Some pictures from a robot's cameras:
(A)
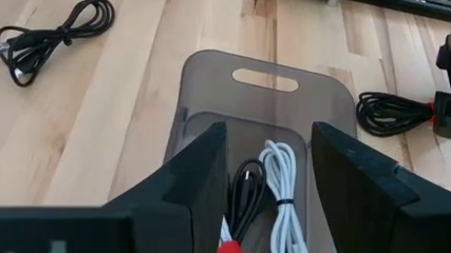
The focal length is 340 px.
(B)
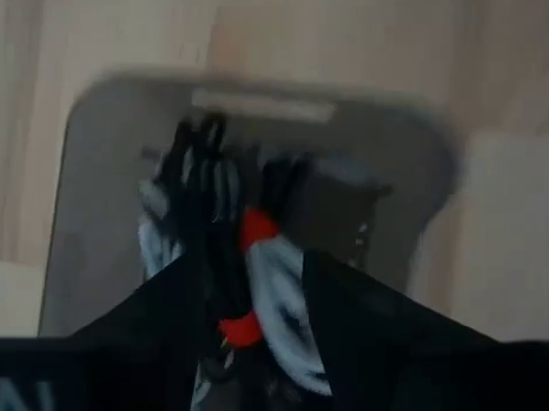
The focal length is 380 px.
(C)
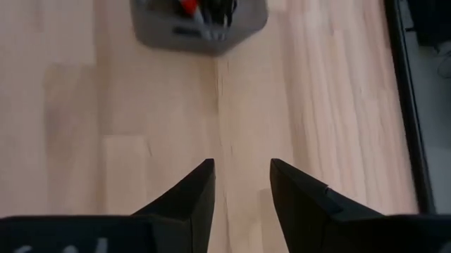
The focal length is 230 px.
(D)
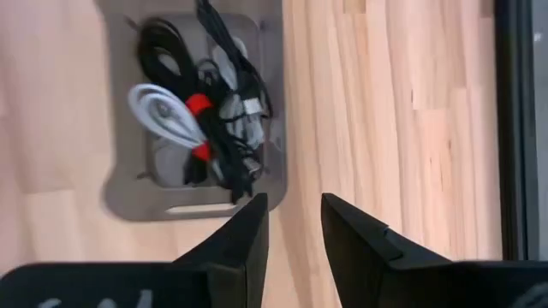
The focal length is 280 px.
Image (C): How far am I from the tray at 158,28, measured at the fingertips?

I estimate 18.7 centimeters.

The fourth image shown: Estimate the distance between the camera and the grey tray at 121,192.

27.6 centimeters from the camera.

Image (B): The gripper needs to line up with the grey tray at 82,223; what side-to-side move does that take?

8.8 centimeters left.

